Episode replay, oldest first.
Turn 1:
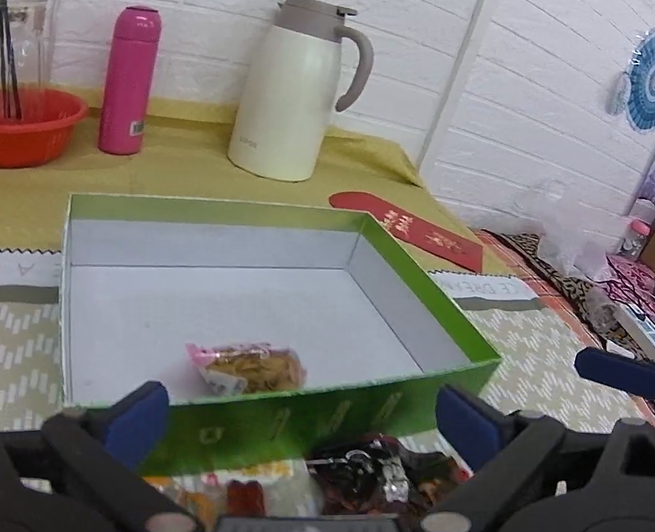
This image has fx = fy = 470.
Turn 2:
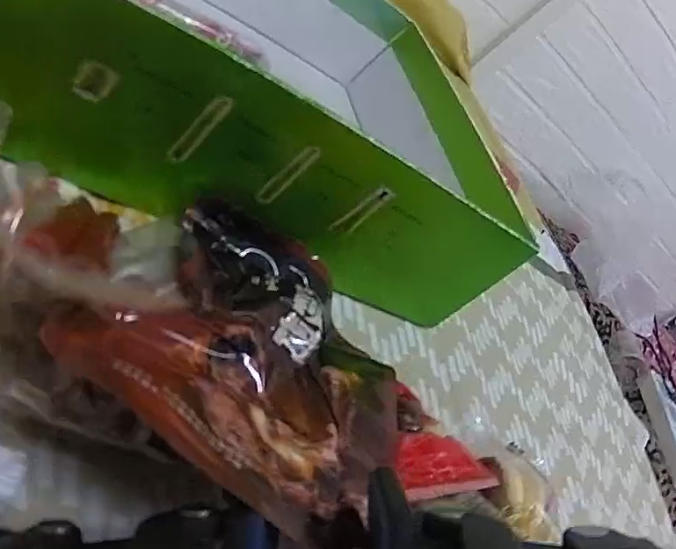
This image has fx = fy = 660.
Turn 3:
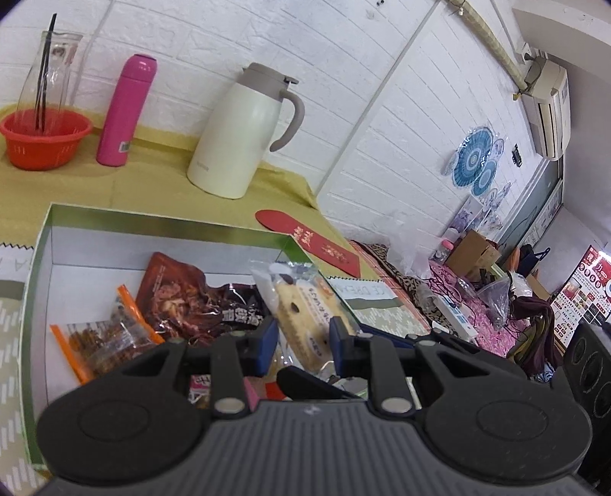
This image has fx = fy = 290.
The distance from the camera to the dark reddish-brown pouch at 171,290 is 23.7 centimetres.
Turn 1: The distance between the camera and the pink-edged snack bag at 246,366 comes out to 26.1 centimetres.
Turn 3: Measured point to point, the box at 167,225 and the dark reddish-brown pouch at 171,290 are 6.2 centimetres apart.
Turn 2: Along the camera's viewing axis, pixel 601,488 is 36.9 centimetres out.
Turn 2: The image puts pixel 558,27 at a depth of 80.7 centimetres.
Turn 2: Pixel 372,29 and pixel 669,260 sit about 108.0 centimetres from each other.
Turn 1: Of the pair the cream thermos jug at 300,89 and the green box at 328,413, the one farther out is the cream thermos jug.
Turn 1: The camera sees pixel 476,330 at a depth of 33.0 centimetres.
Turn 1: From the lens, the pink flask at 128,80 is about 52.3 centimetres away.
